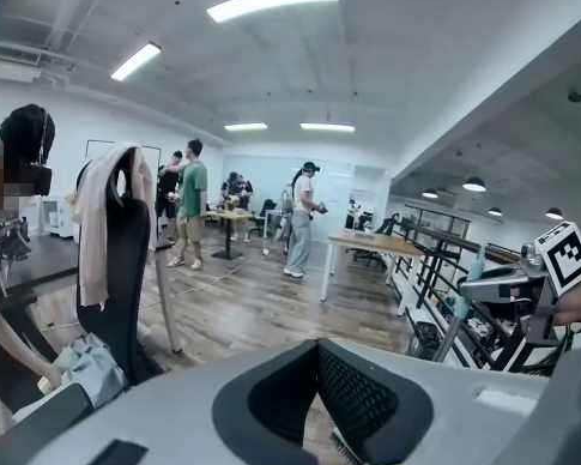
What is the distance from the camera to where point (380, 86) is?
2.983 m

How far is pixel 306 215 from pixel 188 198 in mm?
1528

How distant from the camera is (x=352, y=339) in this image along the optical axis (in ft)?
4.342

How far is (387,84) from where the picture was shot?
284.0 cm

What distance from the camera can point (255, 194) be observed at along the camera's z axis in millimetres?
5854

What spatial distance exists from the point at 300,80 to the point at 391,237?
3.860 m

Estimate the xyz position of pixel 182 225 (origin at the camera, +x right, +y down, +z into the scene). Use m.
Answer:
(-1.491, -0.108, 2.395)

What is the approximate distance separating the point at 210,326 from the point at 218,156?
611.7 cm

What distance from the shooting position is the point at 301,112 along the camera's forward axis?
15.160 ft

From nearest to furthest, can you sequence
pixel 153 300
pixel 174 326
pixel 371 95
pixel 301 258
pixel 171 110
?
pixel 174 326 → pixel 153 300 → pixel 301 258 → pixel 371 95 → pixel 171 110

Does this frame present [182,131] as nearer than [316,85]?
No

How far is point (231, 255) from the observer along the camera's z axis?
3135 mm

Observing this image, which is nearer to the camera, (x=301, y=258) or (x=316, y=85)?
(x=301, y=258)

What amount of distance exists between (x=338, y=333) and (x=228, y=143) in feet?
21.597

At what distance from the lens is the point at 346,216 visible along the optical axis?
16.467 ft

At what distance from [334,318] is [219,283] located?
1400mm

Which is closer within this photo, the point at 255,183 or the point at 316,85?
the point at 316,85

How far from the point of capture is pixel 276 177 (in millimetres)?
5596

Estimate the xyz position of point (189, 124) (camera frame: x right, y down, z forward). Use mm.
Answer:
(-2724, -2892, 4318)

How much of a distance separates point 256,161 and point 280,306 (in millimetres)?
5123

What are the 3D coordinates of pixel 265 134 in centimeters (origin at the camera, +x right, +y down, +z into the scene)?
(-85.2, -311.3, 554.4)

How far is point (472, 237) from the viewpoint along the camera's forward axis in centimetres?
535.4

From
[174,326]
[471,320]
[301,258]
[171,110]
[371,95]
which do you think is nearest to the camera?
[174,326]
